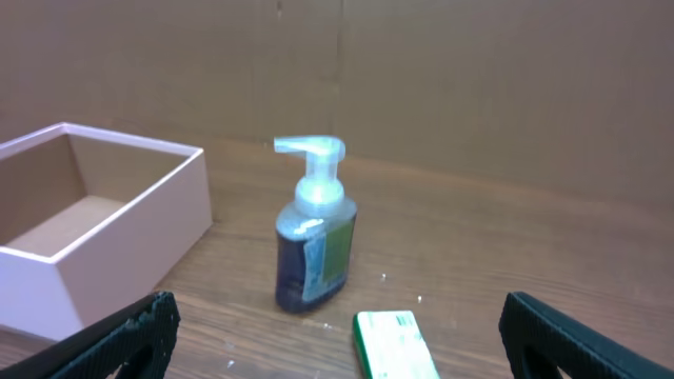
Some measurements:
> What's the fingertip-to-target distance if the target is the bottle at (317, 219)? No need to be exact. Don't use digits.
one hundred ninety-two millimetres
